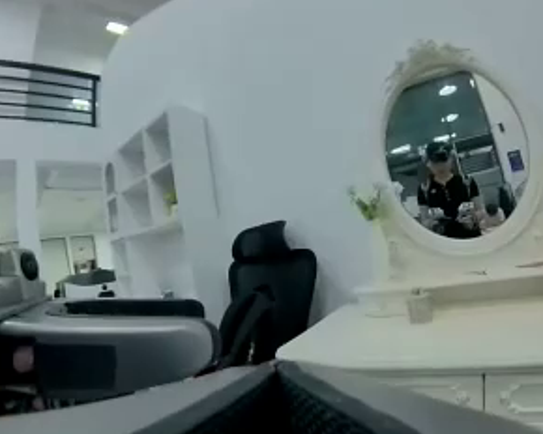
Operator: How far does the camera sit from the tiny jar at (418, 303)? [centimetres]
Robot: 68.2 centimetres from the camera.
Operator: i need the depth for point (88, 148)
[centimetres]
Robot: About 291.0 centimetres from the camera.
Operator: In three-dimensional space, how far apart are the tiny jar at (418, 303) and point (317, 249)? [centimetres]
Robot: ~52.9 centimetres
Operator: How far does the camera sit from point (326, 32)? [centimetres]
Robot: That's 108.0 centimetres.
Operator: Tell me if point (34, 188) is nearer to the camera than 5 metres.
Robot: Yes.
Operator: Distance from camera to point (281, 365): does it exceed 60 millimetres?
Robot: Yes.
